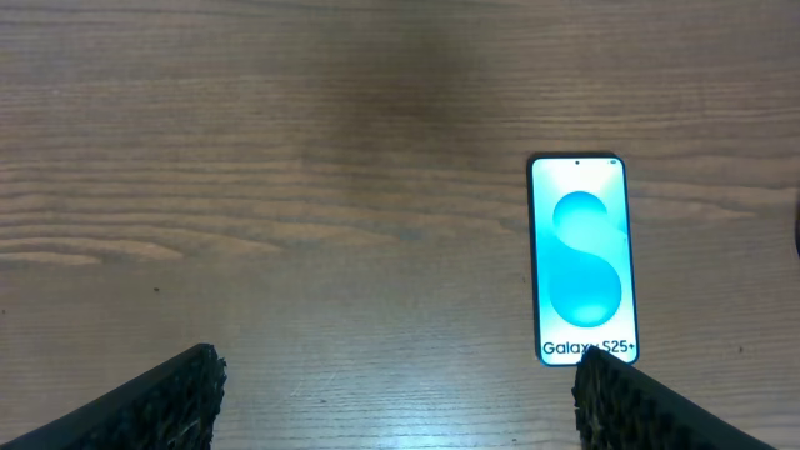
[INFO] the phone at column 581, row 254 from gripper fingertips: 24.9 centimetres
